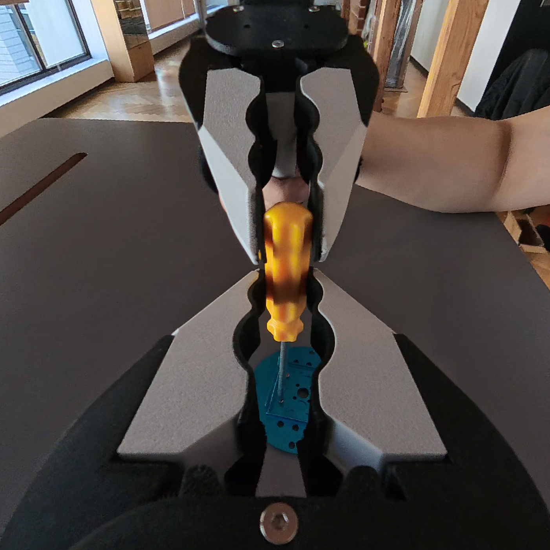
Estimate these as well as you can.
| distance from camera to the blue perforated bracket at pixel (289, 394) | 21.2 centimeters |
| proximity winner pixel (469, 334) vs the dark desk at pixel (75, 292) | pixel (469, 334) |
| distance from camera to pixel (197, 106) | 14.2 centimeters |
| nearest to cam (the orange screwdriver at pixel (285, 271)|pixel (138, 125)) | the orange screwdriver at pixel (285, 271) |
| pixel (36, 407) farther than pixel (246, 300) by | 10.2 centimeters |
| measured distance the orange screwdriver at pixel (285, 271) to pixel (138, 125) | 62.1 centimeters |
| depth to pixel (481, 272) | 30.5 centimeters |
